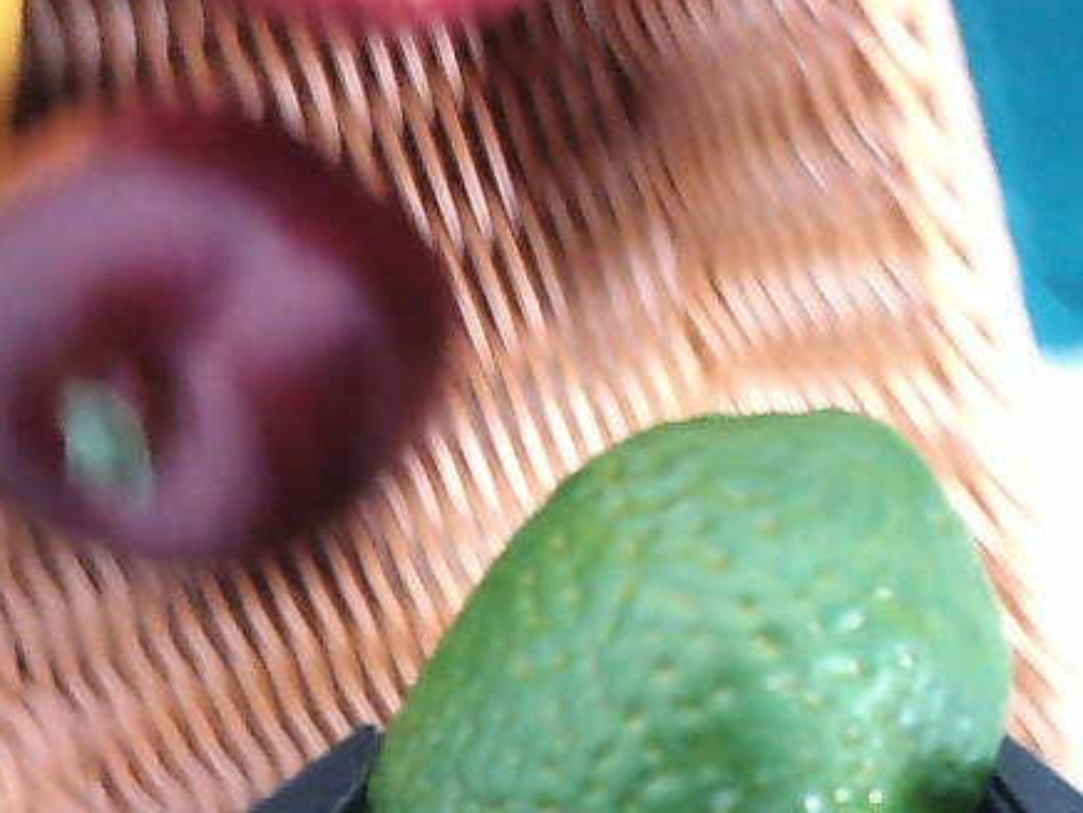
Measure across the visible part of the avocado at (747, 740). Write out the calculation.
Real size ~ 5.5 cm
Edge pixels: (383, 740), (1004, 740)
Size in pixels = 1004 - 383 = 621 px
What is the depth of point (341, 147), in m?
0.19
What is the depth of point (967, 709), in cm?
9.3
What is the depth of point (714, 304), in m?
0.20
